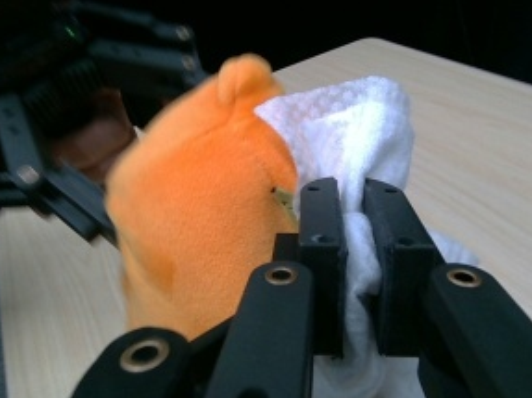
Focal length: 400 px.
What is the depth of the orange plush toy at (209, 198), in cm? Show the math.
Actual size ≈ 5.3 cm
Edge pixels: (110, 216), (294, 183)
Size in pixels = √((294 - 110)² + (216 - 183)²) = 187 px
Depth = focal length × actual size / size in pixels = 400 × 5.3 / 187 = 11.3 cm
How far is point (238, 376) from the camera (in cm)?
4.8
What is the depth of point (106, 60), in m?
0.171
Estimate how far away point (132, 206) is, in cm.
11.6
